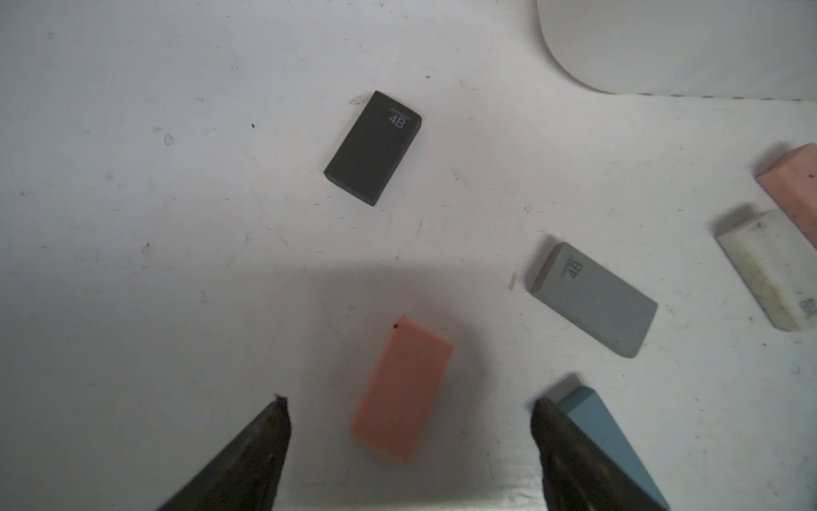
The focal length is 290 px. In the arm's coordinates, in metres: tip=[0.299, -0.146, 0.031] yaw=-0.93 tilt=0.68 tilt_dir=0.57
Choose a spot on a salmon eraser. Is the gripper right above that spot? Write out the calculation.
Salmon eraser: at (402, 389)
Where the gripper would land: (405, 400)
Offset right in the image ~ -0.001 m
Offset up in the image ~ 0.003 m
Image right, in the arm's axes = (cos(yaw), sin(yaw)) = (cos(-0.93), sin(-0.93)) = (0.598, -0.802)
Image up, in the arm's axes = (-sin(yaw), cos(yaw)) = (0.802, 0.598)
Move = offset right * image right + offset up * image up = -0.001 * (0.598, -0.802) + 0.003 * (0.802, 0.598) = (0.002, 0.003) m
New position = tip + move = (0.299, -0.146) + (0.002, 0.003) = (0.301, -0.143) m
Distance to move = sqrt(0.002**2 + 0.003**2) = 0.004 m
Lined up (within 0.02 m)? 0.004 < 0.02, so yes
